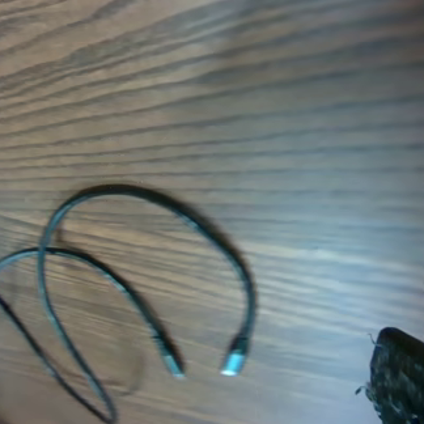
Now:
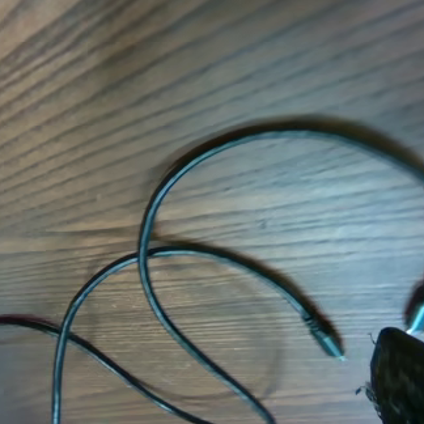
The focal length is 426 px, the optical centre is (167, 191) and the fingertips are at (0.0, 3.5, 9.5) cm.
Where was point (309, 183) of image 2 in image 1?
[162, 236]
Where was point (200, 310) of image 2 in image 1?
[87, 306]
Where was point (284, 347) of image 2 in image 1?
[144, 355]
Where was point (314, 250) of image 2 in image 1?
[165, 286]
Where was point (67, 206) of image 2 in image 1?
[4, 197]
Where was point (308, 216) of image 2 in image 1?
[161, 260]
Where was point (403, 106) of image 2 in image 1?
[222, 204]
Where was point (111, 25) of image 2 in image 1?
[45, 89]
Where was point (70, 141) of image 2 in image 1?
[11, 154]
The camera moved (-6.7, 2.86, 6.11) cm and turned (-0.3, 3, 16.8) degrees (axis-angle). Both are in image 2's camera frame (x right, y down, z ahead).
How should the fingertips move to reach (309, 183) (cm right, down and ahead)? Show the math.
Match in image 1: (162, 236)
Lens distortion: small
With the camera's turn undone = (162, 236) rotated by (0.3, -3, -16.8) degrees = (153, 237)
Shift in x = 153 - 309 = -156 px
Pixels from centre = 153 - 167 = -14 px
Depth = (focal length * move right - pixels from centre * move ahead) / shift = (426 * (-6.7) - (-14) * 6.11) / (-156) = (-2854.2 - (-85.54)) / (-156) = -2768.66 / (-156) = 17.7 cm
Right of the camera = (x - centre x) * depth / focal length = (309 - 167) * 17.7 / 426 = 5.9 cm
Down from the camera = (y - centre y) * depth / focal length = (183 - 191) * 17.7 / 426 = -0.3 cm
From the fingertips = (right, down, depth) - fingertips = (5.9, -0.3, 17.7) - (0.0, 3.5, 9.5) = (5.9, -3.8, 8.2) cm
Is that point where the fingertips would close? no
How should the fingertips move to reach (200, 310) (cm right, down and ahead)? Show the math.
Match in image 1: (87, 306)
Lens distortion: small
With the camera's turn undone = (87, 306) rotated by (0.3, -3, -16.8) degrees = (101, 326)
Shift in x = 101 - 200 = -99 px
Pixels from centre = 101 - 167 = -66 px
Depth = (focal length * move right - pixels from centre * move ahead) / shift = (426 * (-6.7) - (-66) * 6.11) / (-99) = (-2854.2 - (-403.26)) / (-99) = -2450.94 / (-99) = 24.8 cm
Right of the camera = (x - centre x) * depth / focal length = (200 - 167) * 24.8 / 426 = 1.9 cm
Down from the camera = (y - centre y) * depth / focal length = (310 - 191) * 24.8 / 426 = 6.9 cm
From the fingertips = (right, down, depth) - fingertips = (1.9, 6.9, 24.8) - (0.0, 3.5, 9.5) = (1.9, 3.4, 15.3) cm
Is that point where the fingertips would close? no
